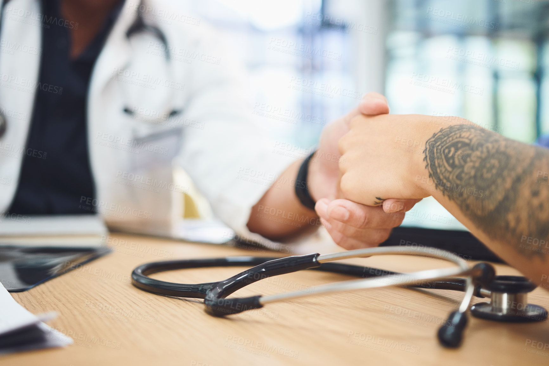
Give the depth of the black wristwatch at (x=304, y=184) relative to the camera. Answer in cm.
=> 43.7
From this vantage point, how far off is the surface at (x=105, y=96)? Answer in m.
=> 0.596
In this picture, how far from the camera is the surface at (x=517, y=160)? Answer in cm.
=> 22.7
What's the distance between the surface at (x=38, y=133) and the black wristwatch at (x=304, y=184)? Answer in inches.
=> 14.0
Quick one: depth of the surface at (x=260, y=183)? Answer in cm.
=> 49.5
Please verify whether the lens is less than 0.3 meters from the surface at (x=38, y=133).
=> No.
